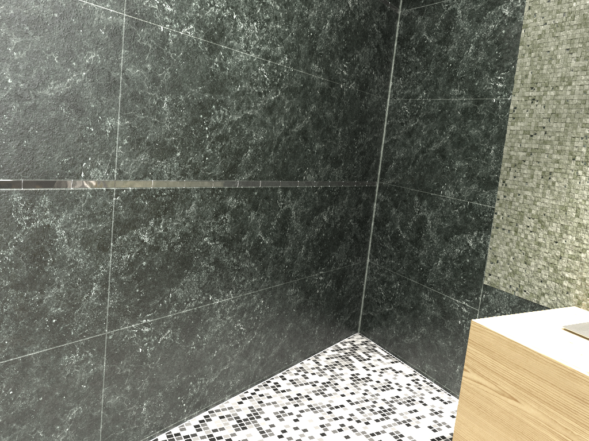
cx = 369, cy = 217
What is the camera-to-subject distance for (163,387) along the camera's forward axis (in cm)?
207

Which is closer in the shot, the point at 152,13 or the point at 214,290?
the point at 152,13

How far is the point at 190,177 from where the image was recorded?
2002 millimetres

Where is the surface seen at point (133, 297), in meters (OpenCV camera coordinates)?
(-0.88, 0.30, 1.87)

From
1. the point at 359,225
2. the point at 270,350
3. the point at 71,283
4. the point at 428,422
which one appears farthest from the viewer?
the point at 359,225

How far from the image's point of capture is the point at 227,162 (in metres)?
2.16

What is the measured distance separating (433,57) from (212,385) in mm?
2153

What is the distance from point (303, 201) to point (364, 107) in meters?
0.78

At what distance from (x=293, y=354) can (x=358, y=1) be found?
6.68ft

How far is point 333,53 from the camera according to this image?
2701mm

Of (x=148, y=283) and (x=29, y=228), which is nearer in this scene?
(x=29, y=228)

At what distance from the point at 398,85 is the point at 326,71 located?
715 mm

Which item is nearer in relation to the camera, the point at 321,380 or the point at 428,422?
the point at 428,422

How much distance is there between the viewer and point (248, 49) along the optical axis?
7.06ft

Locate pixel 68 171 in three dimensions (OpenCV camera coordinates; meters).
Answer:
(-0.95, -0.14, 1.57)

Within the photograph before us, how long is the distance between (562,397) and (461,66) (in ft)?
6.19

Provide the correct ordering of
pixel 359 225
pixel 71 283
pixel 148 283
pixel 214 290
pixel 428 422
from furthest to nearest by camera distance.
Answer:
pixel 359 225 → pixel 428 422 → pixel 214 290 → pixel 148 283 → pixel 71 283

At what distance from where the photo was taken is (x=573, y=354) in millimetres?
1604

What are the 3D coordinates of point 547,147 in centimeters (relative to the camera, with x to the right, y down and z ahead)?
(82, -32, 232)

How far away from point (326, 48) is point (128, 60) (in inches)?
46.2

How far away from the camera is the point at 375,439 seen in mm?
2274

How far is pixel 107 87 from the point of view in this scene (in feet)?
5.38

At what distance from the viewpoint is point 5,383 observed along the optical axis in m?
1.52
